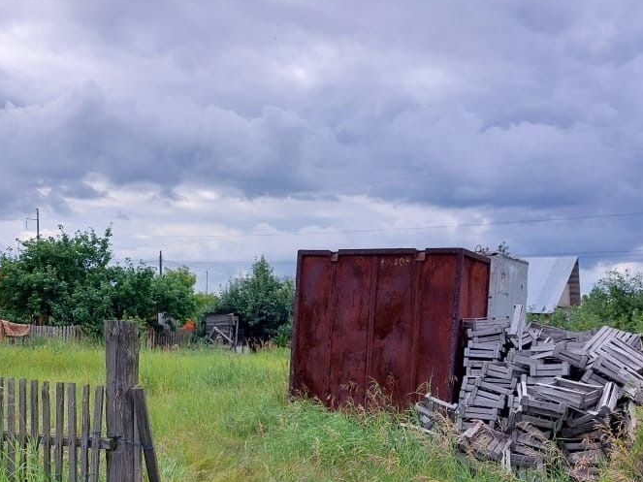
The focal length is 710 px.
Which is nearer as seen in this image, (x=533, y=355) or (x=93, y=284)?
(x=533, y=355)

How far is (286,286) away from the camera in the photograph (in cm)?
3189

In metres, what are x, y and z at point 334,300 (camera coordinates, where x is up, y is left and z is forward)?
(-0.92, -0.18, 10.99)

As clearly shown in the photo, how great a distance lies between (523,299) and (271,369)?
5.98 metres

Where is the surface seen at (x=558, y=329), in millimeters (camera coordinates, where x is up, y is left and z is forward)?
(-1304, -3443, 10920)

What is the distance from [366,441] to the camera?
309 inches

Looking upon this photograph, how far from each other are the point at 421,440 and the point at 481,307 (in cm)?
389

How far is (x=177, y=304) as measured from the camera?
89.2 ft

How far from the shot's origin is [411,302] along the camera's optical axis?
1033 centimetres

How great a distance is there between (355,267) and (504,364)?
263 cm

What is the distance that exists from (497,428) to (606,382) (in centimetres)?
137

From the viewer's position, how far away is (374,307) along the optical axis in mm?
10625

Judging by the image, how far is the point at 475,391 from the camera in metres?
9.21

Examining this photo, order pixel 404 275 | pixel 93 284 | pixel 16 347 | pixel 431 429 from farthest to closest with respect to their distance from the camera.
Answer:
pixel 93 284, pixel 16 347, pixel 404 275, pixel 431 429

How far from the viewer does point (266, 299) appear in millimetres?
30989

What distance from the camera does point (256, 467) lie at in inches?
278

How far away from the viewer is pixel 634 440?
6309 millimetres

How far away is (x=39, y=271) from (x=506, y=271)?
18.0m

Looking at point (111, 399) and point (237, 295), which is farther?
point (237, 295)

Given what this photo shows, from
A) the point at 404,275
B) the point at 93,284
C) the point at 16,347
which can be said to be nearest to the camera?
the point at 404,275

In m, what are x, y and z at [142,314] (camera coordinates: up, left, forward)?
(-2.84, 6.87, 26.42)

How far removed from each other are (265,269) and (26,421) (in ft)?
89.3

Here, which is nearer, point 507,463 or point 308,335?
point 507,463
